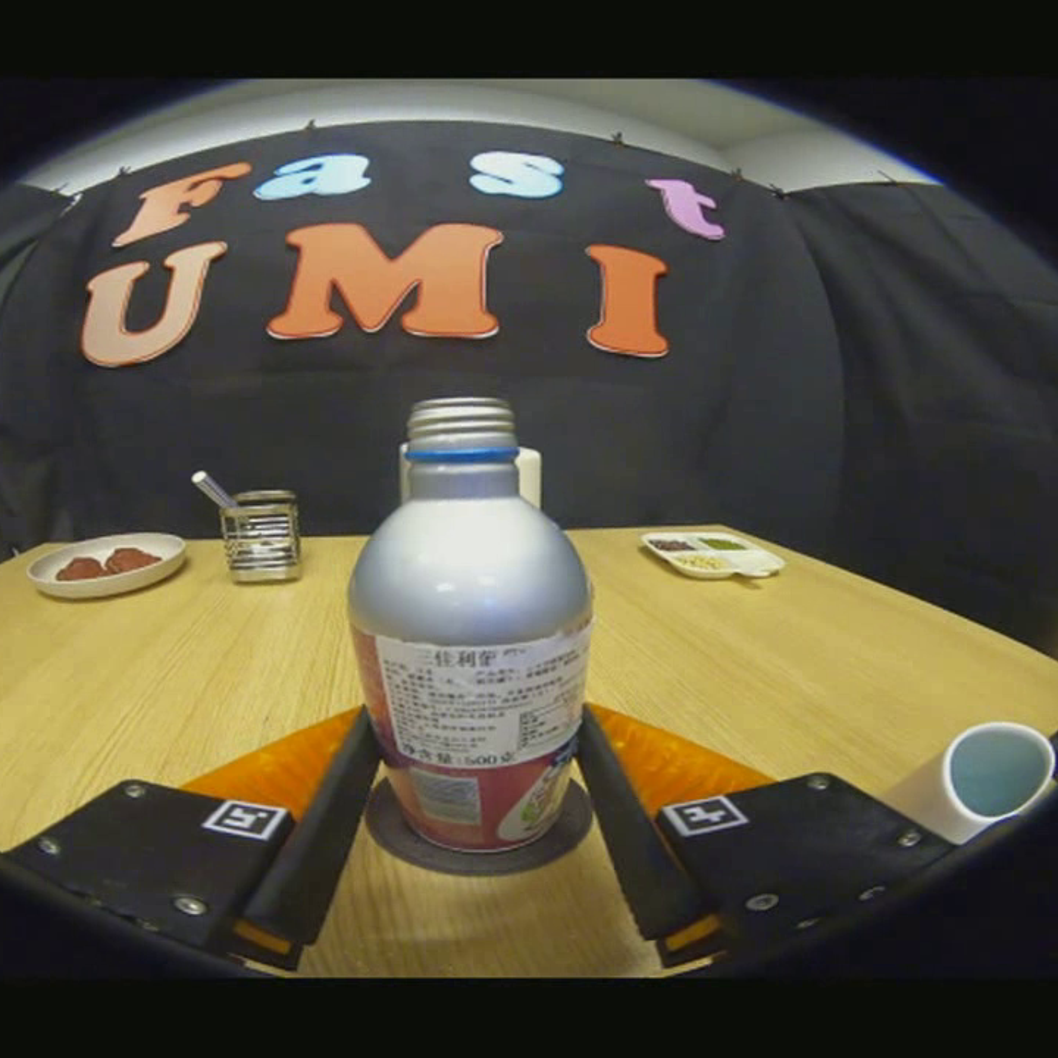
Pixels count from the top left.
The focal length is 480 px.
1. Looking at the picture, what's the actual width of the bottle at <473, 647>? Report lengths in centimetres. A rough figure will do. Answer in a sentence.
To fit around the bottle at <473, 647>, the fingers should spread 6 cm.
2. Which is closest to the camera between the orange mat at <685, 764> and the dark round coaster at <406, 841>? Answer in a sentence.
Looking at the orange mat at <685, 764> and the dark round coaster at <406, 841>, the camera sits closer to the orange mat.
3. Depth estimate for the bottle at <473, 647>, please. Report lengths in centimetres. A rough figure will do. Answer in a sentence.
Measured from the camera, the bottle at <473, 647> is 10 cm away.
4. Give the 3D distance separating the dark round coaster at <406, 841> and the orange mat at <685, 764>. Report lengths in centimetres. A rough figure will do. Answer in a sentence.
The estimated distance from the orange mat at <685, 764> to the dark round coaster at <406, 841> is 10 cm.
